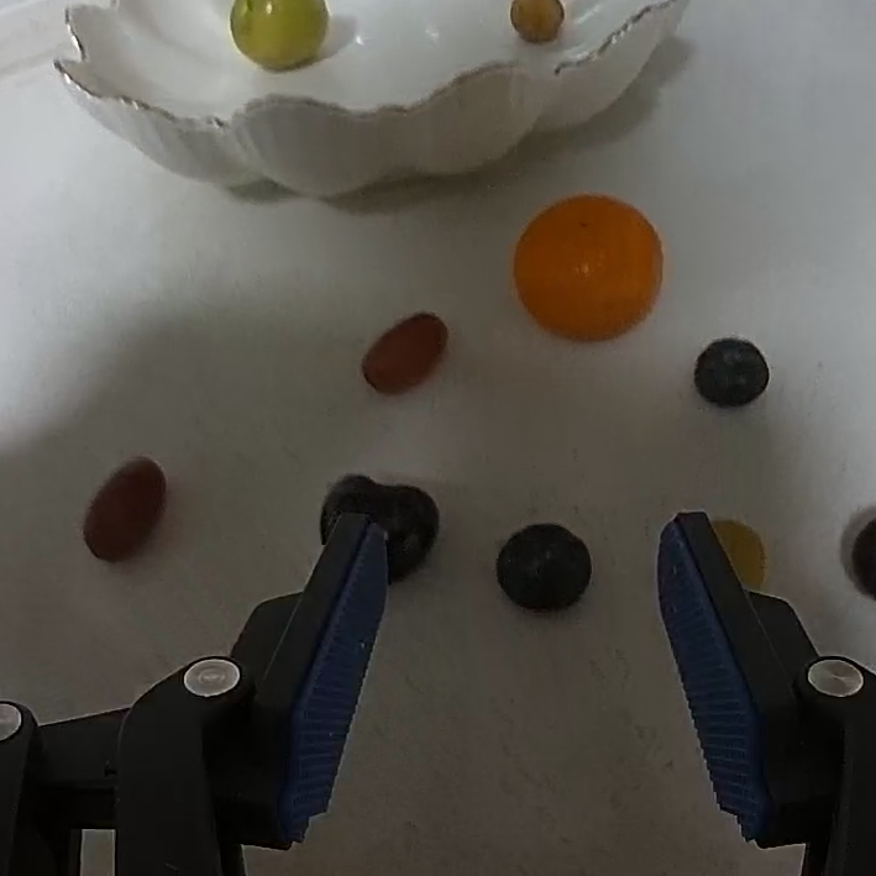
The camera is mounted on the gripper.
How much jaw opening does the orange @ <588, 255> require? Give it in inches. 1.7 in.
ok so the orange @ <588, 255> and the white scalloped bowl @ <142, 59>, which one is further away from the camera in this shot The white scalloped bowl.
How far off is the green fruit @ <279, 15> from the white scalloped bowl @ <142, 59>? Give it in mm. 72 mm.
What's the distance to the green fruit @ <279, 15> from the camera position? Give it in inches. 12.6 in.
